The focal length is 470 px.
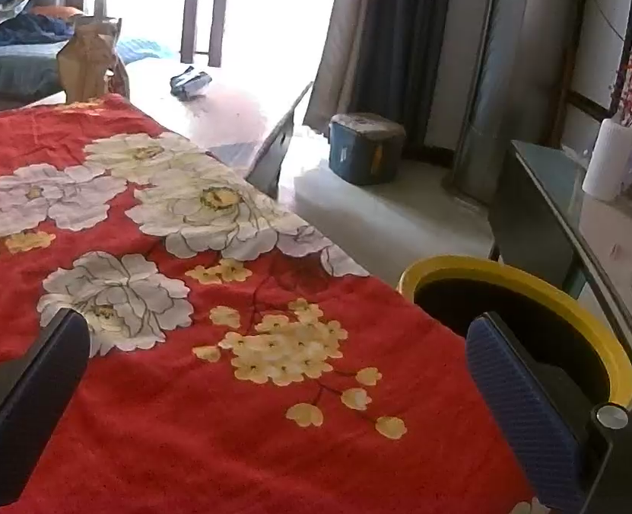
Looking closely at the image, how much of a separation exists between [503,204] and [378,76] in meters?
0.998

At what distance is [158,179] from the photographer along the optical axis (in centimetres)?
46.6

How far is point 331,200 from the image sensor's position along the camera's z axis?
1858 mm

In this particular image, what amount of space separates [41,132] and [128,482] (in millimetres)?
524

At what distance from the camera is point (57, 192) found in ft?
1.352

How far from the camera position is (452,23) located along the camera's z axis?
6.320 ft

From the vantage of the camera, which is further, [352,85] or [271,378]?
[352,85]

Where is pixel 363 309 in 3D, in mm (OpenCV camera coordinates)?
(35, 39, 347)

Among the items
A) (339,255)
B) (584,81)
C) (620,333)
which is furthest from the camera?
(584,81)

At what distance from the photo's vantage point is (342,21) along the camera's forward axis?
6.396 feet

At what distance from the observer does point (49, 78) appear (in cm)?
148.1

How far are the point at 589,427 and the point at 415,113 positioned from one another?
224.4 cm

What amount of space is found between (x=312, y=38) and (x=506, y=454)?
265.5 centimetres

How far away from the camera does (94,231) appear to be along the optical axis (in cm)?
36.8

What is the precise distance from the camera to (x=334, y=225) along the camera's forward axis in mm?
1683

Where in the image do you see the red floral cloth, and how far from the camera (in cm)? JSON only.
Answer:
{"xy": [100, 312], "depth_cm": 29.4}

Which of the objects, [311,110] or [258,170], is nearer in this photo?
[258,170]

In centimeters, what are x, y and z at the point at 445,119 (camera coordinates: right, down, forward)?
(64.7, -65.6, 217.3)
